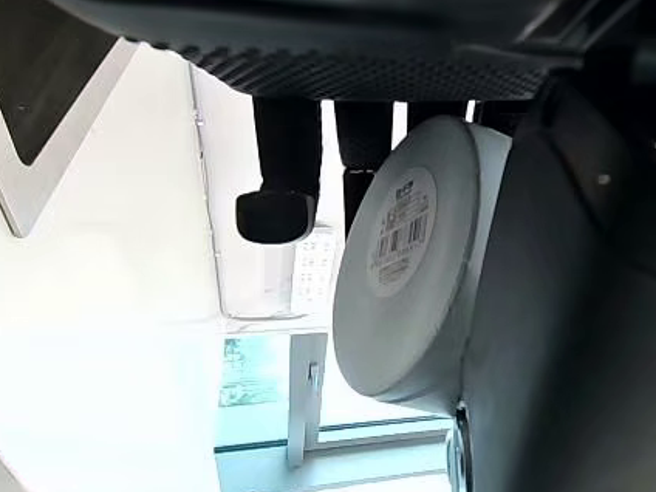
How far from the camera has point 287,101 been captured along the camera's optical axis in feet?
0.385

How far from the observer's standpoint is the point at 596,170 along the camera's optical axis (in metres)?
0.040

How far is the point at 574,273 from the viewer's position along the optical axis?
0.042 meters

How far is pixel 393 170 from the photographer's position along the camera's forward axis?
0.113 metres

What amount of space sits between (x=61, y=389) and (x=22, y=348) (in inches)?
2.06

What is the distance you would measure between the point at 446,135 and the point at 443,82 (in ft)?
0.037

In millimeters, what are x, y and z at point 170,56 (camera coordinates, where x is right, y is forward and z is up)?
(-190, 605, 235)

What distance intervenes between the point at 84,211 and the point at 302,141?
25.3 cm

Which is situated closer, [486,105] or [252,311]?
[486,105]

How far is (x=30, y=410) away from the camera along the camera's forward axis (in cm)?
25.7

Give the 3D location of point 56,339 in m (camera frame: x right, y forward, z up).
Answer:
(-0.151, 0.289, -0.053)

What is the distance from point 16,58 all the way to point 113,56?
6.03 inches

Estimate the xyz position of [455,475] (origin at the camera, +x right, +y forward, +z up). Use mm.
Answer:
(22, 77, -39)

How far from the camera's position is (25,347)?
254mm

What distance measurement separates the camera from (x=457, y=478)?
75mm

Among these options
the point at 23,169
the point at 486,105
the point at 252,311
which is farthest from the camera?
the point at 252,311

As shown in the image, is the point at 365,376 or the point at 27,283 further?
the point at 27,283

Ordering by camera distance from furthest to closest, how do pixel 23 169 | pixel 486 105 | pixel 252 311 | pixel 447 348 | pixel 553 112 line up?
pixel 252 311, pixel 23 169, pixel 486 105, pixel 447 348, pixel 553 112

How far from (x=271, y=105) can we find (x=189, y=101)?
24.87 inches

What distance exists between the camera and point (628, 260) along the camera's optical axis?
0.123ft

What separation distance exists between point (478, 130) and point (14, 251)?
0.238 metres

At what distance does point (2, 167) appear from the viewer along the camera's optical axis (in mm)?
227
